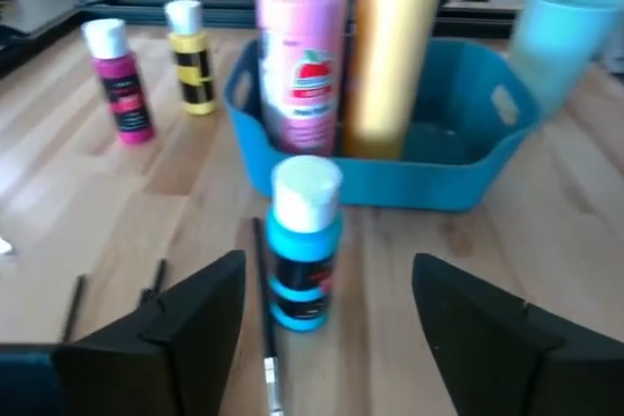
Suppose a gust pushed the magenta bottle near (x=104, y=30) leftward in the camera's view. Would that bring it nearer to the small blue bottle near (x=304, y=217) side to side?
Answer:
no
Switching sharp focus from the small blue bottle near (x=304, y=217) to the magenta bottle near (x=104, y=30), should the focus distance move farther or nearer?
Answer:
farther
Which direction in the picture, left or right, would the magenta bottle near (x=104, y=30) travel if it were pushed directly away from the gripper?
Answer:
left
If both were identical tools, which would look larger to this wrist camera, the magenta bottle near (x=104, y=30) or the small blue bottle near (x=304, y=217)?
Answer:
the small blue bottle
